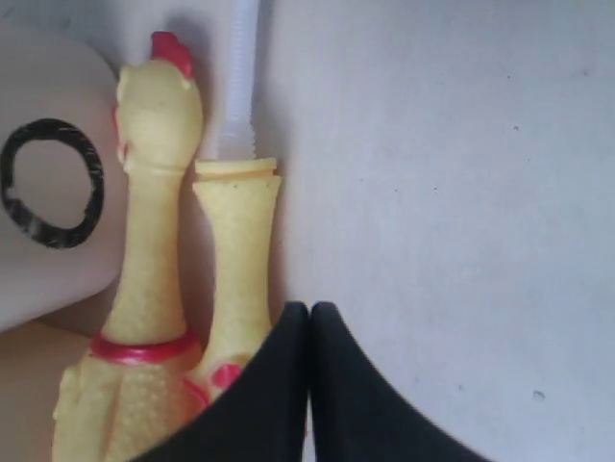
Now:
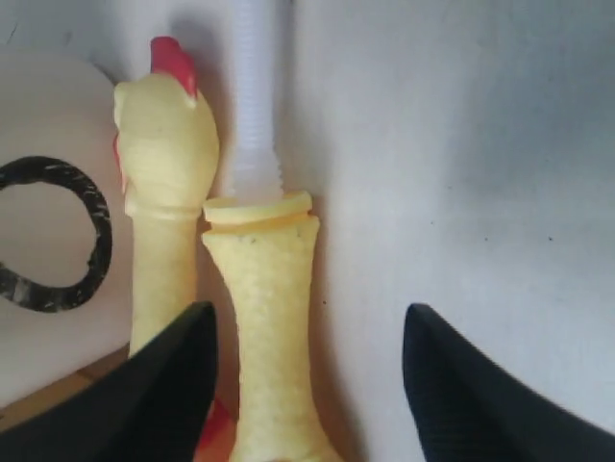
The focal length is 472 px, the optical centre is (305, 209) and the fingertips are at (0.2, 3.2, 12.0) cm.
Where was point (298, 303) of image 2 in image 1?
[263, 235]
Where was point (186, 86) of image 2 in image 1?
[184, 71]
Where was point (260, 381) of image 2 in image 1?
[232, 292]
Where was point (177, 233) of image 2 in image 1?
[166, 186]
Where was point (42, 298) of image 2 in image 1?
[49, 236]
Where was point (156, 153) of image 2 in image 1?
[155, 122]
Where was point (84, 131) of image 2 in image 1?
[87, 103]
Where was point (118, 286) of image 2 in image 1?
[107, 233]
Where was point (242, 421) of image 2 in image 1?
[216, 324]
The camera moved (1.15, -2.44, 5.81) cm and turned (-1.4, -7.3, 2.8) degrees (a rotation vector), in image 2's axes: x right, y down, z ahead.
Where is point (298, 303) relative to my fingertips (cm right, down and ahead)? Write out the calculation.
Same point in image 1: (263, 235)
Lens distortion: small
Corrected for the turn = (263, 235) rotated by (1.4, 7.3, -2.8) degrees = (324, 224)
Parallax in y = 224 - 303 = -79 px
Pixels from centre = 224 - 209 = 15 px
Depth = (focal length · move down - pixels from centre · move ahead) / parallax = (472 · (-2.44) - 15 · 5.81) / (-79) = (-1151.68 - 87.15) / (-79) = -1238.83 / (-79) = 15.7 cm
Right of the camera = (x - centre x) · depth / focal length = (298 - 305) · 15.7 / 472 = -0.2 cm
Down from the camera = (y - centre y) · depth / focal length = (303 - 209) · 15.7 / 472 = 3.1 cm
From the fingertips = (right, down, depth) - fingertips = (-0.2, 3.1, 15.7) - (0.2, 3.2, 12.0) = (-0.4, -0.1, 3.7) cm
Between the fingers? no
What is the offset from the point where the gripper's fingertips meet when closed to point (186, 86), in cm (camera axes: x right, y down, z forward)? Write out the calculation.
Same point in image 1: (184, 71)
Lens distortion: small
Corrected for the turn = (184, 71) rotated by (1.4, 7.3, -2.8) degrees = (239, 67)
Parallax in x = 239 - 186 = 53 px
Pixels from centre = 239 - 305 = -66 px
Depth = (focal length · move right - pixels from centre · move ahead) / parallax = (472 · 1.15 - (-66) · 5.81) / 53 = (542.8 - (-383.46)) / 53 = 926.26 / 53 = 17.5 cm
Right of the camera = (x - centre x) · depth / focal length = (186 - 305) · 17.5 / 472 = -4.4 cm
Down from the camera = (y - centre y) · depth / focal length = (86 - 209) · 17.5 / 472 = -4.6 cm
From the fingertips = (right, down, depth) - fingertips = (-4.4, -4.6, 17.5) - (0.2, 3.2, 12.0) = (-4.6, -7.8, 5.5) cm
Between the fingers? no
